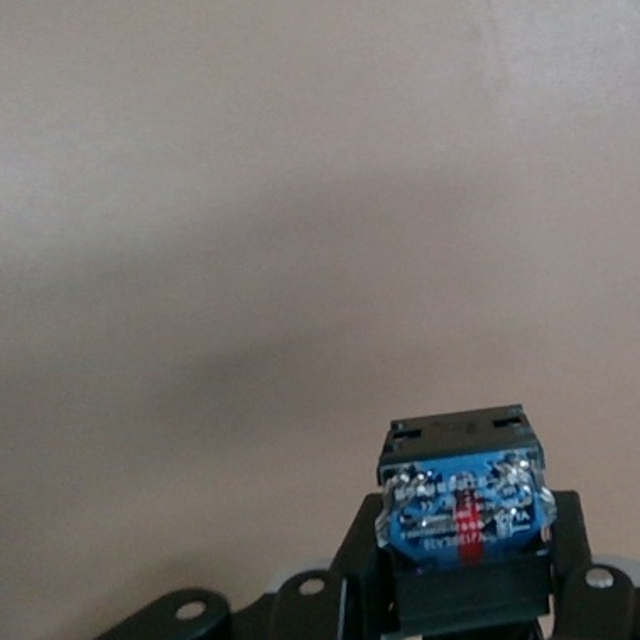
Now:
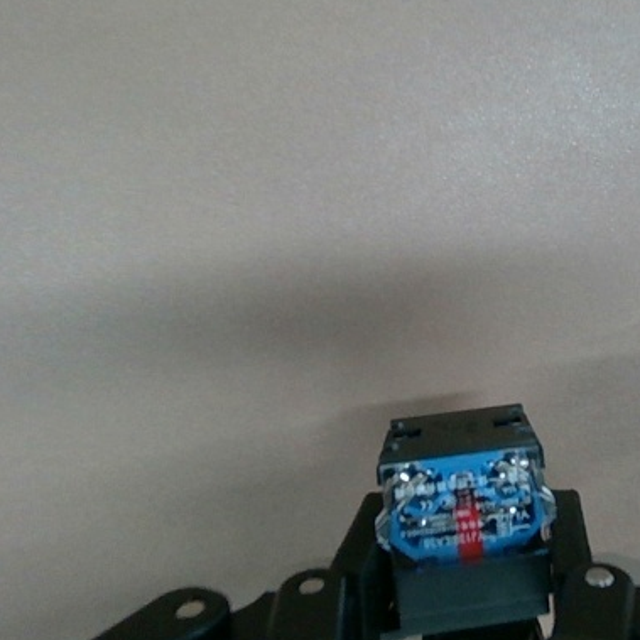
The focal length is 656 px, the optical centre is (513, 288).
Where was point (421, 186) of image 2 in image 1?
out of view
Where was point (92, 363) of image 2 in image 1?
[597, 208]
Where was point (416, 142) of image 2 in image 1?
out of view
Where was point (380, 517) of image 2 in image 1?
on the gripper
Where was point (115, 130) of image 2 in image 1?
[612, 96]
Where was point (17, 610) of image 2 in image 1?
[560, 326]
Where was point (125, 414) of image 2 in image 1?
[611, 231]
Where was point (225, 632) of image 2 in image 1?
on the gripper
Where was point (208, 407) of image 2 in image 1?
out of view
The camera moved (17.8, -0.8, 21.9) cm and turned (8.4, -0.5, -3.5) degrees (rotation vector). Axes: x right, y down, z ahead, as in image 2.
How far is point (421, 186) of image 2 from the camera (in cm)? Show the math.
Same point in image 1: out of view, so can't triangulate
Depth by eye ≈ 18.8 cm
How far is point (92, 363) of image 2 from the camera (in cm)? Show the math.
Same point in image 1: (597, 208)
Lens distortion: small
Corrected for the turn = (597, 208) rotated by (-8.4, 0.5, 3.5) degrees = (604, 310)
Disparity in x = 604 - 92 = 512 px
Pixels from centre = 604 - 513 = 91 px
Depth = (focal length · move right - pixels from centre · move ahead) / disparity = (656 · 17.8 - 91 · 21.9) / 512 = (11676.8 - 1992.9) / 512 = 9683.9 / 512 = 18.9 cm
